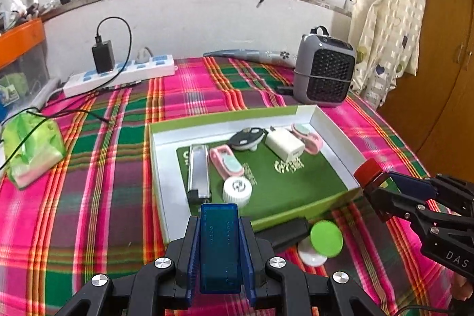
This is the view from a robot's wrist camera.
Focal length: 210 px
For the pink clip at (227, 169), the width is 2.4 cm.
Side to side, the width of the white charger at (280, 141) is about 4.8 cm.
Taking depth into account, the green tissue pack at (37, 151) and the pink clip at (227, 169) are 24.2 cm apart.
The pink clip at (227, 169) sits 20.8 cm from the camera.
The white charger at (280, 141) has a depth from the camera of 24.1 cm.
